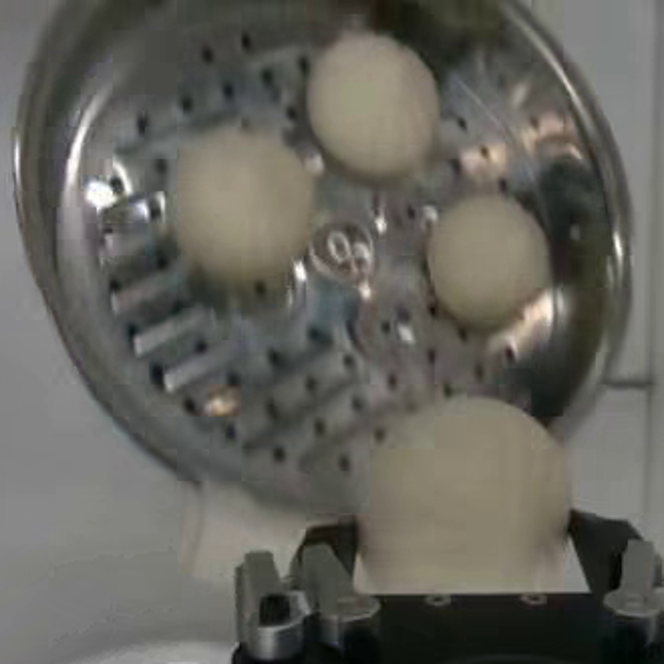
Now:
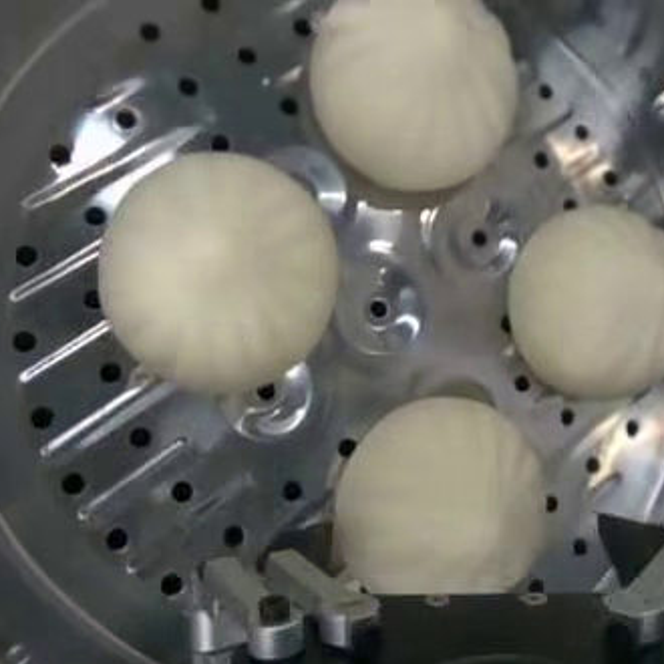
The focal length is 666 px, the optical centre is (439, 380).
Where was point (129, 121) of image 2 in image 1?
[189, 107]
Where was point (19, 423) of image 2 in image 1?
[102, 285]
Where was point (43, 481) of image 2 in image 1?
[115, 323]
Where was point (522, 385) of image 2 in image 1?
[434, 311]
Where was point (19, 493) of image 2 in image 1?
[99, 327]
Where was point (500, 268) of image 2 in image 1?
[423, 226]
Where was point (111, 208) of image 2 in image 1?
[172, 160]
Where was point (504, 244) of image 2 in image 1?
[426, 208]
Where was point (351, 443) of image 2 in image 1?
[315, 332]
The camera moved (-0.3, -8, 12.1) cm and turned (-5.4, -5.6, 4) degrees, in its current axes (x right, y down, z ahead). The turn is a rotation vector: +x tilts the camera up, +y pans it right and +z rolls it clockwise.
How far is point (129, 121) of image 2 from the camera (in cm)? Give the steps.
Match in image 1: (189, 107)
Lens distortion: small
With the camera's turn undone = (189, 107) rotated by (5.4, 5.6, -4) degrees = (231, 58)
Disparity in x = 231 - 129 = 102 px
Pixels from centre = 231 - 439 = -208 px
Depth = (focal length * move right - pixels from centre * move ahead) / disparity = (666 * (-0.3) - (-208) * 12.1) / 102 = (-199.8 - (-2516.8)) / 102 = 2317 / 102 = 22.7 cm
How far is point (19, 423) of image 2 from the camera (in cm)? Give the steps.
Match in image 1: (102, 285)
Lens distortion: small
With the camera's turn undone = (102, 285) rotated by (5.4, 5.6, -4) degrees = (168, 247)
Disparity in y = 247 - 423 = -176 px
Pixels from centre = 247 - 380 = -133 px
Depth = (focal length * move down - pixels from centre * move ahead) / disparity = (666 * (-8) - (-133) * 12.1) / (-176) = (-5328 - (-1609.3)) / (-176) = -3718.7 / (-176) = 21.1 cm
